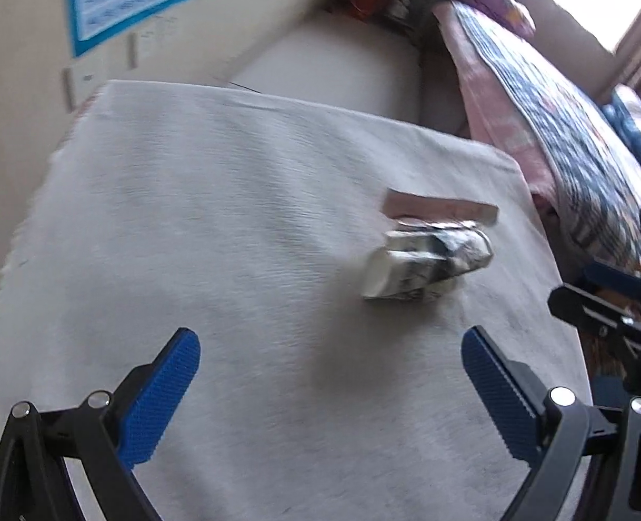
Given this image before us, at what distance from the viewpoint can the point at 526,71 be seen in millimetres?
710

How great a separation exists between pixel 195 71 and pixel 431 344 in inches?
36.15

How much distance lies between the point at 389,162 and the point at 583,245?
36.2 centimetres

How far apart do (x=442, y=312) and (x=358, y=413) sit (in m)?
0.10

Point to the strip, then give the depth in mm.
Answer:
[440, 209], 236 mm

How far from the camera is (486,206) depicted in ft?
0.81

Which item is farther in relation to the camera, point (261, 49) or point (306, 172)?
point (261, 49)

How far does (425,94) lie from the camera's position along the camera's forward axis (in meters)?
1.22

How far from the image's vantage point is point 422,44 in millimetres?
1700

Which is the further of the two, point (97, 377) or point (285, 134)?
point (285, 134)

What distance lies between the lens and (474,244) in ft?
0.69

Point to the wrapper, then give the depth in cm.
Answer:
(427,267), 19.4 cm

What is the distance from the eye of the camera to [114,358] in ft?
0.51

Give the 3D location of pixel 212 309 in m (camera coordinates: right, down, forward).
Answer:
(-0.066, 0.030, 0.189)

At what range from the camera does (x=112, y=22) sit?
36.2 centimetres

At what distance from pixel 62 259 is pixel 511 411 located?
0.811 ft

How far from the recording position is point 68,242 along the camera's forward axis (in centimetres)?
17.2

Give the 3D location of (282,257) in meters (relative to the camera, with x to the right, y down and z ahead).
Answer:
(-0.026, -0.002, 0.221)

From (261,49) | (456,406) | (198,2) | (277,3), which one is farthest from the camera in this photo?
(261,49)
